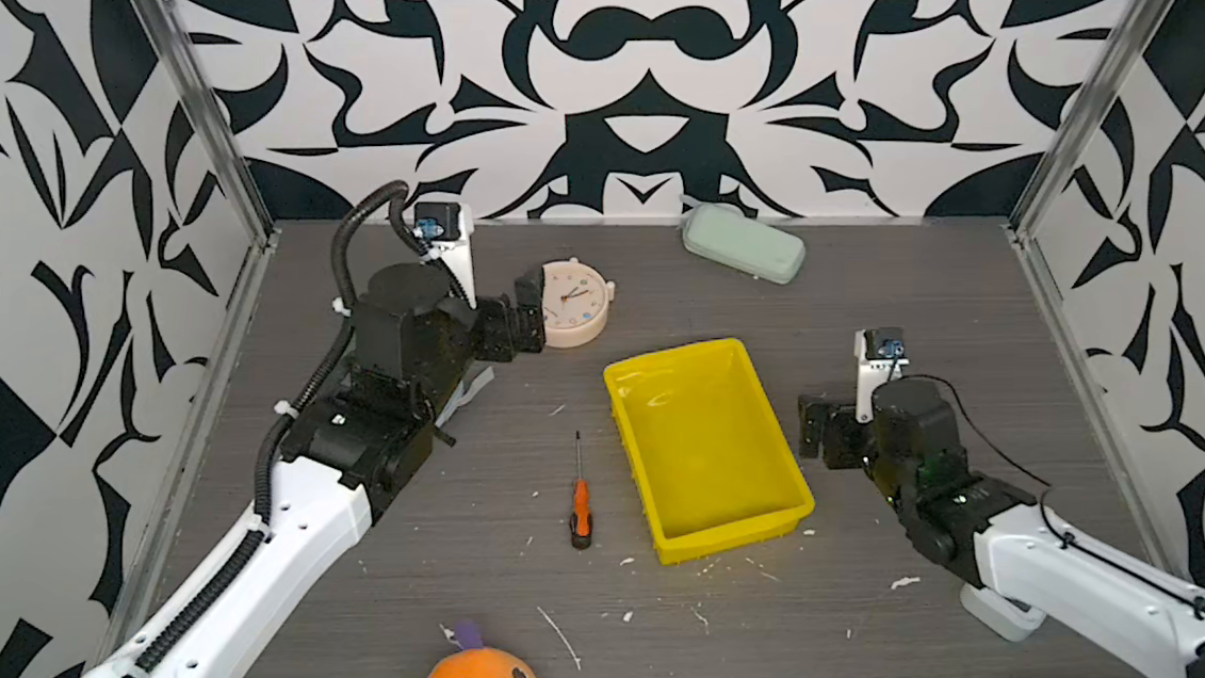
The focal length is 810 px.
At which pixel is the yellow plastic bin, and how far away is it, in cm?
(715, 467), 98.7 cm
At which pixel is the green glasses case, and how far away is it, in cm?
(720, 235), 119.3 cm
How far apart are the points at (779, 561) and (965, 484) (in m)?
0.287
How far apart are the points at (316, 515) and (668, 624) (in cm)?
48.2
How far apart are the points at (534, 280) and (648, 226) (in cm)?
60.2
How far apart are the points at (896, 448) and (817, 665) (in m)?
0.289
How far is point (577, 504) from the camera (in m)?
0.934
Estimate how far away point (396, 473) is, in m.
0.555
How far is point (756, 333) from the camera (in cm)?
113.8
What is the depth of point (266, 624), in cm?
47.4
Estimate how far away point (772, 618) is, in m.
0.869
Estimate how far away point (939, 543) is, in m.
0.637
